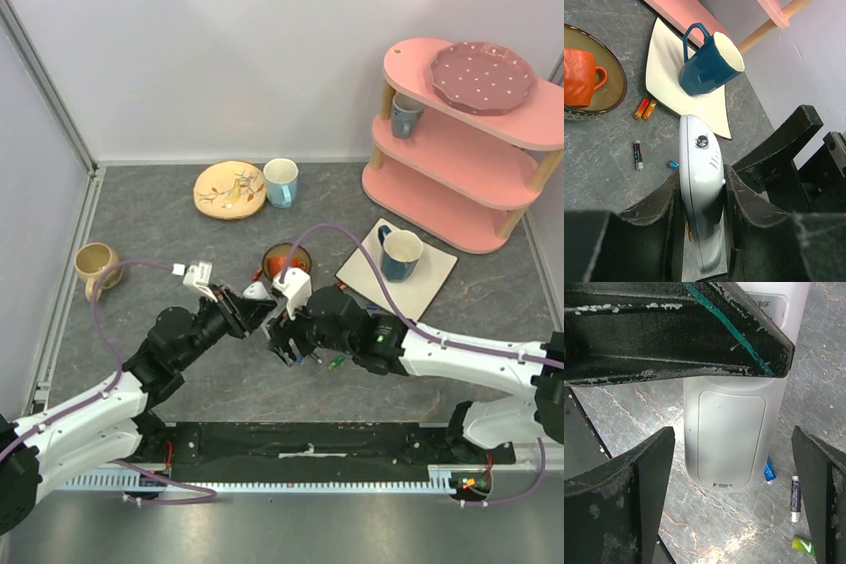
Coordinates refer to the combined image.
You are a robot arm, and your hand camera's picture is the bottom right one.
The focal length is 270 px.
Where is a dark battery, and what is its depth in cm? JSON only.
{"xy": [793, 492], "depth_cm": 25.4}
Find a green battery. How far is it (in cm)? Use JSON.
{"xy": [803, 545], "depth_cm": 24.3}
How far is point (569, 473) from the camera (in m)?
0.294
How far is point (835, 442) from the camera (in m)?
0.261
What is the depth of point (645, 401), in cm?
29.5
